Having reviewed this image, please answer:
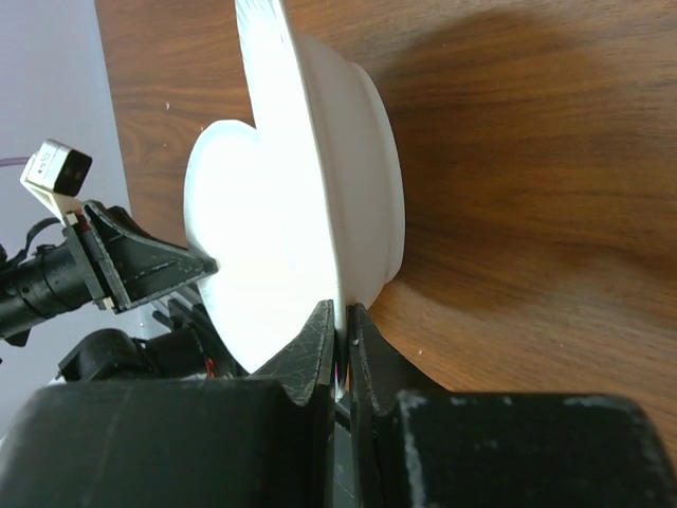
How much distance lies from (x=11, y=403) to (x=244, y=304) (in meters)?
0.583

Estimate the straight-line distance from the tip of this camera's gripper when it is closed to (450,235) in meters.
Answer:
0.102

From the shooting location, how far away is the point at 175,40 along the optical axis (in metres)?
0.417

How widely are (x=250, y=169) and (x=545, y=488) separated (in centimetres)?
31.5

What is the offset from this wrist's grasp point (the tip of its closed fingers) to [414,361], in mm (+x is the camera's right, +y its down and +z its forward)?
(45, 48, 122)

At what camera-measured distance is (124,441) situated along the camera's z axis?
3.1cm

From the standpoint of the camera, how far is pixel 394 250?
16.3 cm

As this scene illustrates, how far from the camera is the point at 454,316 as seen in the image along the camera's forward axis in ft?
0.782

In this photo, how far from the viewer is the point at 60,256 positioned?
362 mm

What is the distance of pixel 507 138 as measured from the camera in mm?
191

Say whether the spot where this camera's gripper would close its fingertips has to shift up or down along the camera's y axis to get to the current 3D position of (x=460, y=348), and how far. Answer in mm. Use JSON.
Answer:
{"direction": "down", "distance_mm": 33}

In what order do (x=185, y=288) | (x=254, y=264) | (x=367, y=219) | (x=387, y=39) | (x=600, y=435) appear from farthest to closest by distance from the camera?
1. (x=185, y=288)
2. (x=254, y=264)
3. (x=387, y=39)
4. (x=367, y=219)
5. (x=600, y=435)

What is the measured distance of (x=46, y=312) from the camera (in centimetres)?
36.9

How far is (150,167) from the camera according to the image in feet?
1.828

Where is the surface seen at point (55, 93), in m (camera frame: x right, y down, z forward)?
(-0.419, -0.240, 0.591)

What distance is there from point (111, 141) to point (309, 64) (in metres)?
0.655

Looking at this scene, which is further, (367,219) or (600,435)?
(367,219)

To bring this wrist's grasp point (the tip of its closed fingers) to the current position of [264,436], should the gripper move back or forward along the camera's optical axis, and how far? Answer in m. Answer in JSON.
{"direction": "back", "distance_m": 0.112}

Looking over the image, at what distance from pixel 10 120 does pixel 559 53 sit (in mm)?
690

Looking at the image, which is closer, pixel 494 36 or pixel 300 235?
pixel 494 36

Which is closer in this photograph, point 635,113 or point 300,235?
point 635,113

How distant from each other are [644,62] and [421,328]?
17.0 centimetres

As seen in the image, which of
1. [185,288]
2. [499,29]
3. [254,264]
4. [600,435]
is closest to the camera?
[600,435]

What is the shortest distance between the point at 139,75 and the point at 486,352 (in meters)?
0.520

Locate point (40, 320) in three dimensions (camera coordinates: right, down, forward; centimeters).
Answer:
(-27.7, 5.4, 37.2)

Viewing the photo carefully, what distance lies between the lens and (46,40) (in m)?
0.568

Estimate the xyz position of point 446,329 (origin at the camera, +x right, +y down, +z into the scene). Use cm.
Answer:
(5.9, 4.1, 24.5)
